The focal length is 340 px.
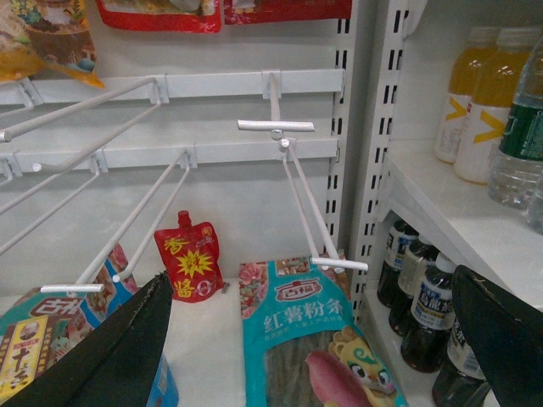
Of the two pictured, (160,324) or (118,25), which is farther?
(118,25)

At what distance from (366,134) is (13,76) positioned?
49.9 cm

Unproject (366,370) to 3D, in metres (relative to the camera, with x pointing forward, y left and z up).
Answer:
(0.445, -0.116, -0.206)

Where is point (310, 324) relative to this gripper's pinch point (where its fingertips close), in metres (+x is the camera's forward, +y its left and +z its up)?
(0.404, -0.040, -0.142)

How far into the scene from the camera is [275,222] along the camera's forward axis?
0.626 m

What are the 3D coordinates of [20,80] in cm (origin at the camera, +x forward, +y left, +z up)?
(42.4, 32.2, 16.9)

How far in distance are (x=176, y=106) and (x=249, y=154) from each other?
0.410 ft

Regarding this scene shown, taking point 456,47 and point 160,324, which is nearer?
point 160,324

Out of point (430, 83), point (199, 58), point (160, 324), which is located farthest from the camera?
point (430, 83)

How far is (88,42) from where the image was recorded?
15.70 inches

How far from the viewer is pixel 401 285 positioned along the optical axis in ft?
1.878

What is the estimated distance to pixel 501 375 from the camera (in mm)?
82

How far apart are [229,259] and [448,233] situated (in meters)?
0.399

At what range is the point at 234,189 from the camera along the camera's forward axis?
579mm

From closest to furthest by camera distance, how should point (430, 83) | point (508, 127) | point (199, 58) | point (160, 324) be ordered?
point (160, 324) < point (508, 127) < point (199, 58) < point (430, 83)

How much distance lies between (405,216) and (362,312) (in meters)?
0.291

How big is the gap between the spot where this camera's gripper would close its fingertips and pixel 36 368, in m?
0.293

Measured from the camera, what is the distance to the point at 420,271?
1.689 ft

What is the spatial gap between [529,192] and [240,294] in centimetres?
45.1

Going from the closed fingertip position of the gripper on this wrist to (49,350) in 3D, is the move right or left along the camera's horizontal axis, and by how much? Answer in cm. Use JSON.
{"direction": "left", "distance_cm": 20.4}

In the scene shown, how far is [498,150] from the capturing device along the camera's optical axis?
0.398 metres

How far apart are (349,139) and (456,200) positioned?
22.5cm

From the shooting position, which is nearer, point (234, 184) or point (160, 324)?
point (160, 324)

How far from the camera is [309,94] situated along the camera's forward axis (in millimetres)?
508

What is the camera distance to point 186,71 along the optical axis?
46.5cm

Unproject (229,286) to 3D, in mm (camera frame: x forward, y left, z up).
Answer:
(650, 92, -139)

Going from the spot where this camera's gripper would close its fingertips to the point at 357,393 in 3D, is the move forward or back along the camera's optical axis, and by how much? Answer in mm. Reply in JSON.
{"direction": "forward", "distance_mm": 315}
